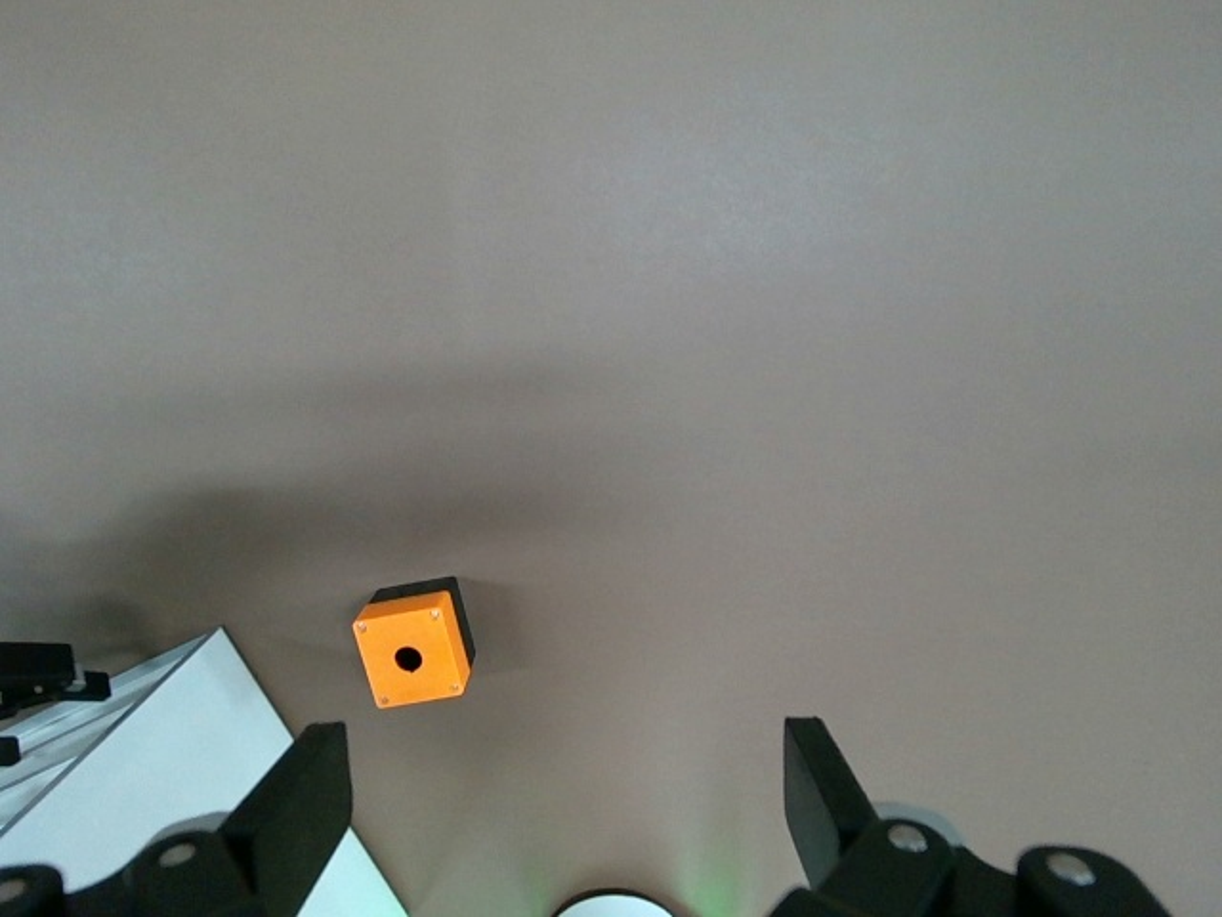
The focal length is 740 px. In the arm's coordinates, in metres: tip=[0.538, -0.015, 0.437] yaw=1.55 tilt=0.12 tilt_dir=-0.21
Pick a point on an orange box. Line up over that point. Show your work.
Orange box: pixel (415, 646)
Where the gripper would land: (608, 406)
Offset right in the image ~ -0.152 m
Offset up in the image ~ -0.175 m
Image right, in the arm's axes = (cos(yaw), sin(yaw)) = (cos(1.55), sin(1.55)) = (0.021, 1.000)
Image up, in the arm's axes = (-sin(yaw), cos(yaw)) = (-1.000, 0.021)
Move = offset right * image right + offset up * image up = -0.152 * (0.021, 1.000) + (-0.175) * (-1.000, 0.021) = (0.172, -0.156) m
Target = tip + move = (0.538, -0.015) + (0.172, -0.156) = (0.710, -0.171) m
Distance to move = sqrt(0.172**2 + (-0.156)**2) = 0.232 m
Lined up already (within 0.02 m)? 0.232 >= 0.02, so no
